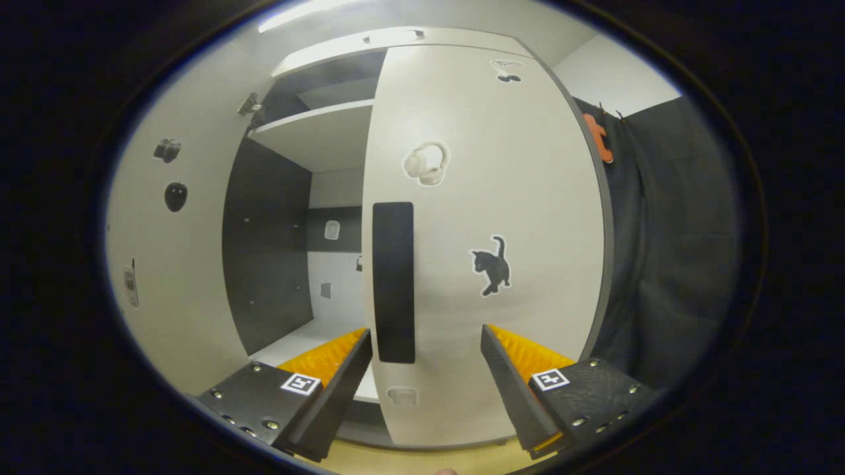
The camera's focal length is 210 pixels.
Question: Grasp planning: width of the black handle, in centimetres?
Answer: ~2.9cm

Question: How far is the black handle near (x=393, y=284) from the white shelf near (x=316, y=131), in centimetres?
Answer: ~32.5cm

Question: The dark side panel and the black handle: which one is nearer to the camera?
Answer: the black handle

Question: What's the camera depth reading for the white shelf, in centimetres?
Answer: ~27.8cm

